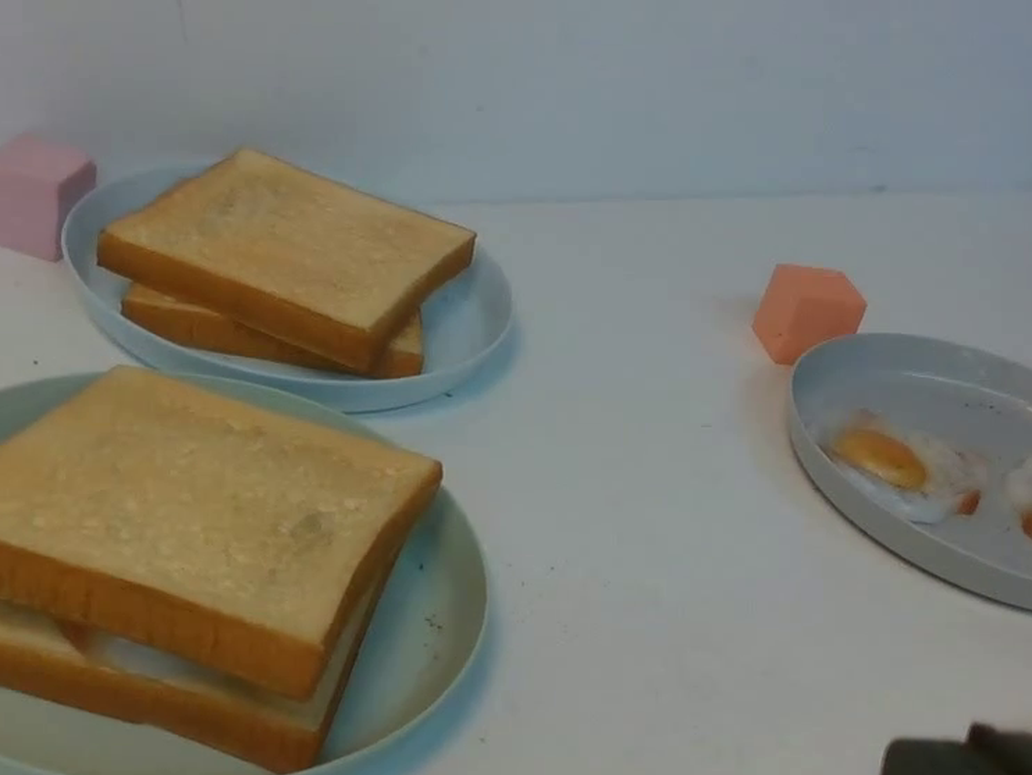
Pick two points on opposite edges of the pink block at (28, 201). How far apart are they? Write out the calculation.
Actual span ≈ 4.7 cm
Endpoints: (14, 250), (47, 141)
Span in the image = √((47 − 14)² + (250 − 141)²) = 114 px
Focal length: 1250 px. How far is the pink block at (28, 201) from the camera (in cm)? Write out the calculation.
Distance from the camera = focal length × actual span / span in the image = 1250 × 4.7 / 114 = 51.5 cm
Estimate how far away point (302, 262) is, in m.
0.500
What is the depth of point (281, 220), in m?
0.521
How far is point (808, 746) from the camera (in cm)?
41.0
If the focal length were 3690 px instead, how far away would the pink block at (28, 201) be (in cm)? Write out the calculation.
Distance from the camera = focal length × actual span / span in the image = 3690 × 4.7 / 114 = 152.1 cm
